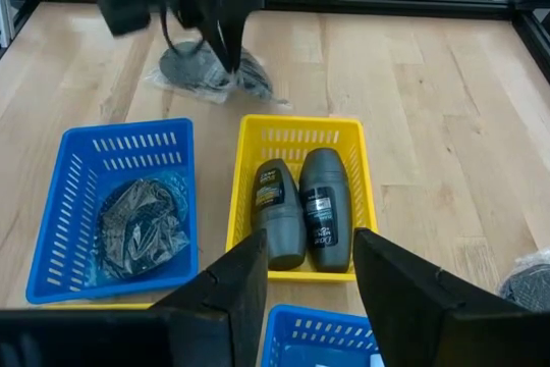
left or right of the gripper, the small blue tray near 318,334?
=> Right, that's it.
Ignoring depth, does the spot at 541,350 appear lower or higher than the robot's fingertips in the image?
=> In the image, the spot at 541,350 appears lower than the robot's fingertips.
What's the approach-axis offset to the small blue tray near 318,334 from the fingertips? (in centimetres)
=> Estimated 8.9 cm.
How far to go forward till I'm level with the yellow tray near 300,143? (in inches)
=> That'd be 8.8 in.
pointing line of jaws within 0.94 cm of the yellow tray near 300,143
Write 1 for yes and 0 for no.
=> 0
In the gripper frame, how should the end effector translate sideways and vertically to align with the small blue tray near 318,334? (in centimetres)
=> It's 1.8 cm right and 12.8 cm down.
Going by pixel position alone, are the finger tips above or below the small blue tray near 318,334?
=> In the photo, the finger tips are above the small blue tray near 318,334.
